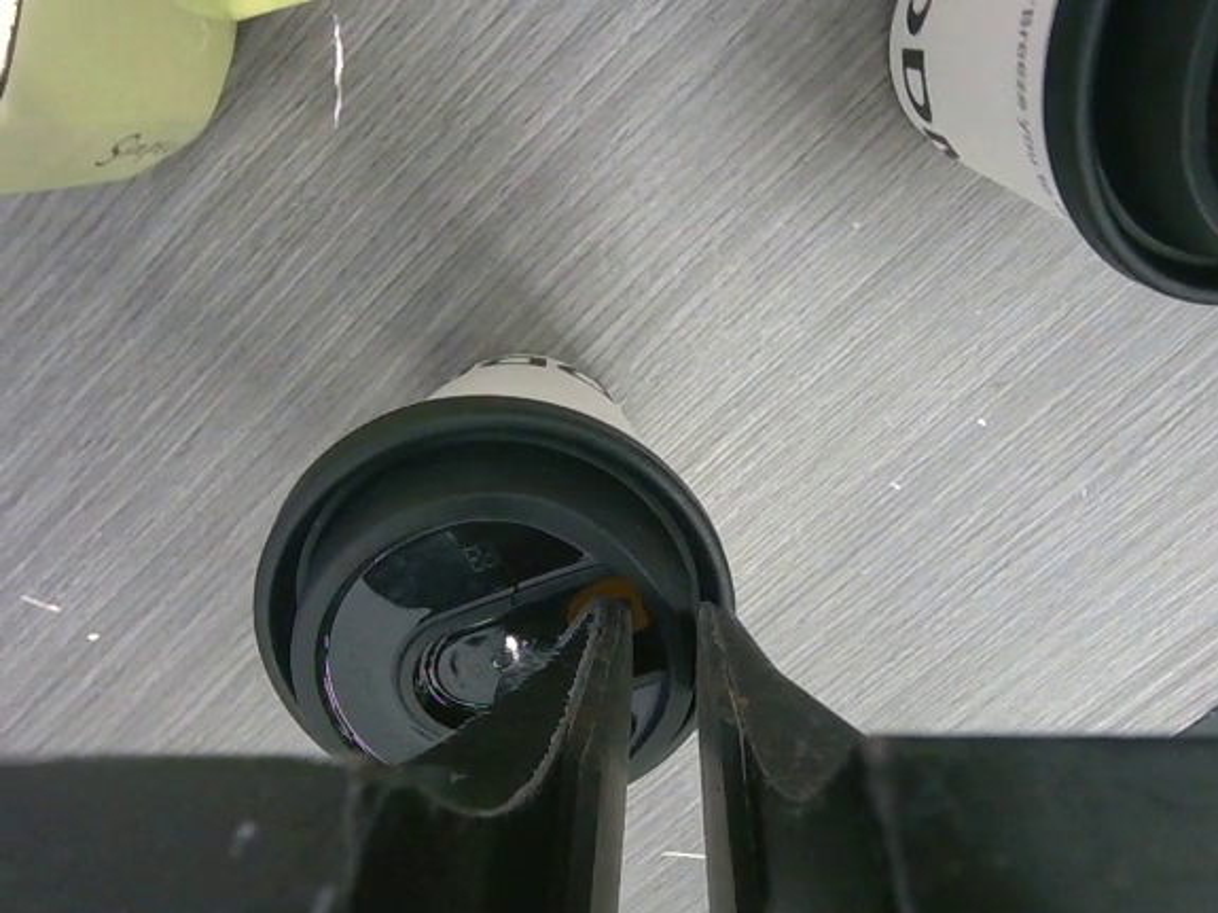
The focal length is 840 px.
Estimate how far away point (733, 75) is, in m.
0.225
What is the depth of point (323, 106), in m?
0.215
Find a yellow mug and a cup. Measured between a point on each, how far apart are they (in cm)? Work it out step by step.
Yellow mug: at (111, 83), depth ≈ 13.9 cm
Cup: at (450, 539), depth ≈ 13.9 cm
Gap across the image ≈ 9.6 cm
Depth gap = 13.9 − 13.9 = 0.0 cm
Distance = √(gap across the image² + depth gap²) = √(9.6² + 0.0²) = 9.6 cm
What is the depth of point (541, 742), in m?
0.083
